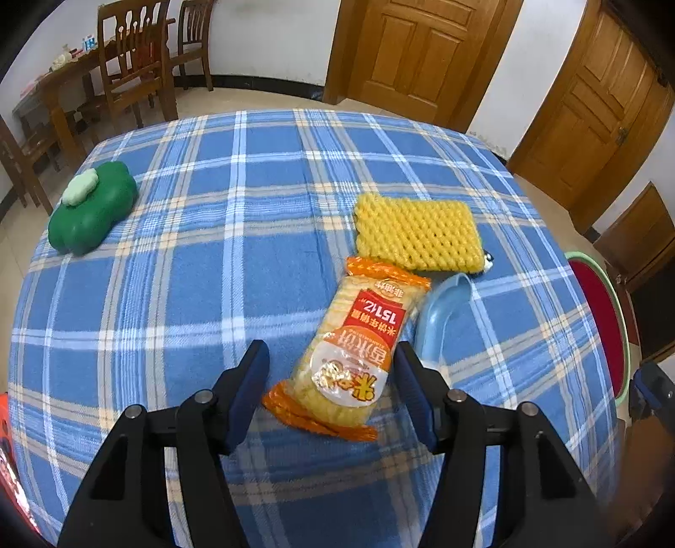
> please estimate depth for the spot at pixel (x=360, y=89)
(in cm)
151.8
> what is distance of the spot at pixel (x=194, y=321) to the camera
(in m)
0.125
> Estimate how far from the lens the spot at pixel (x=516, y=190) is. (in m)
0.258
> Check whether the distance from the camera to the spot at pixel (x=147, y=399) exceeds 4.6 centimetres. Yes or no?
Yes
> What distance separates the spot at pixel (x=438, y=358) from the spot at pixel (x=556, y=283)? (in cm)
17.4
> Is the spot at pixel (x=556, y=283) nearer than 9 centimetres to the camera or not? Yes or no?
No
